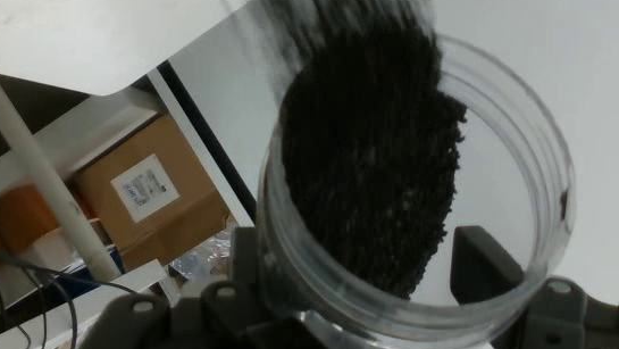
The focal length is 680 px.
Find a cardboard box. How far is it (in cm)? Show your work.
Position in the image: (158, 205)
Endpoints: (120, 146), (185, 250)
Apparent size = sqrt((185 - 120)^2 + (250 - 146)^2) = 123 px
Actual size: about 22.7 cm
Depth = focal length * actual size / apparent size = 680 * 22.7 / 123 = 125.5 cm
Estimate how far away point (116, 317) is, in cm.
13.3
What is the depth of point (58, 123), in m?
1.159
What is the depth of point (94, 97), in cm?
114.7
